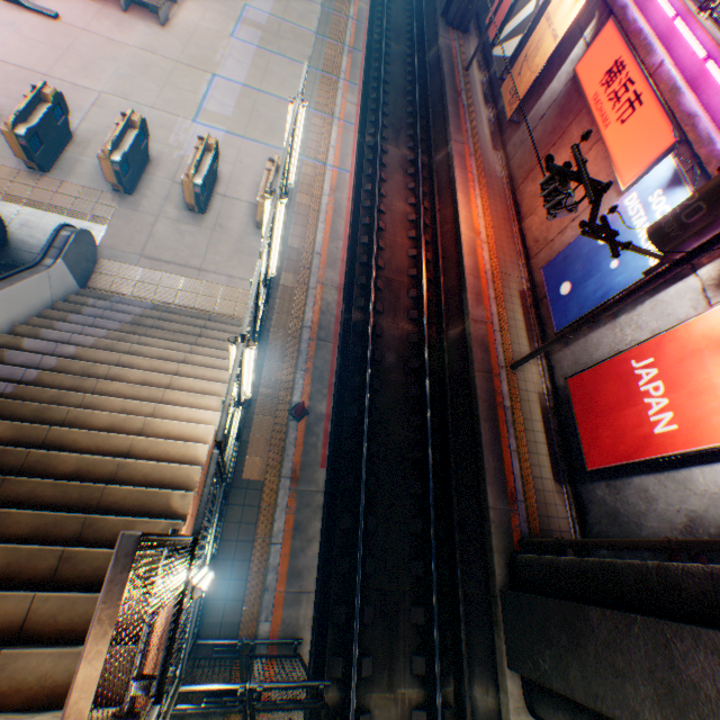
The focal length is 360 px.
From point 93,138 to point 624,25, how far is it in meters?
16.9

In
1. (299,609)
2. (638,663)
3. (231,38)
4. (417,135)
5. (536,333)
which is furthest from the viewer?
(417,135)

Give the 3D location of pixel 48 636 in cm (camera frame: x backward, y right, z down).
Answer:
(-318, -274, 244)

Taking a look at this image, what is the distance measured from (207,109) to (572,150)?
12.5 m

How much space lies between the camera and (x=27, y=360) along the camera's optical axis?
19.8 feet

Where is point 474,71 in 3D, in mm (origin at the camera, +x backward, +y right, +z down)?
(-20797, 6597, -16670)

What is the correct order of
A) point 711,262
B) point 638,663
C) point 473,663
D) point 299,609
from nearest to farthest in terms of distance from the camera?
point 638,663, point 299,609, point 711,262, point 473,663

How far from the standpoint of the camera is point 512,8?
19391mm

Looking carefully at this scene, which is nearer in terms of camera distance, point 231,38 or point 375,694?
point 375,694

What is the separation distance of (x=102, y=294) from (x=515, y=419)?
1175 centimetres

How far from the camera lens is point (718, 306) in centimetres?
721

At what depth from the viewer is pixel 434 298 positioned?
14.2m

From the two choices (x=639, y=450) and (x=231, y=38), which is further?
(x=231, y=38)

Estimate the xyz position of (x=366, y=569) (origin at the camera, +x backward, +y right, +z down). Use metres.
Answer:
(-9.05, 0.16, 5.27)

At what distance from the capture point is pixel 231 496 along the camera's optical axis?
7895 millimetres

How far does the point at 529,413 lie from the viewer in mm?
11344

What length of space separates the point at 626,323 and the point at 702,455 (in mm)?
3723

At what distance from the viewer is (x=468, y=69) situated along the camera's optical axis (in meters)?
20.2

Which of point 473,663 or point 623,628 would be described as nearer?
point 623,628

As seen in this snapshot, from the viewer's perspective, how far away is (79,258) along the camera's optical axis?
27.2 ft

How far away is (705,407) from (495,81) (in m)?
20.5

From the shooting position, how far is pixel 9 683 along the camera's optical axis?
9.30ft

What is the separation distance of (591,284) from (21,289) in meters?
13.4
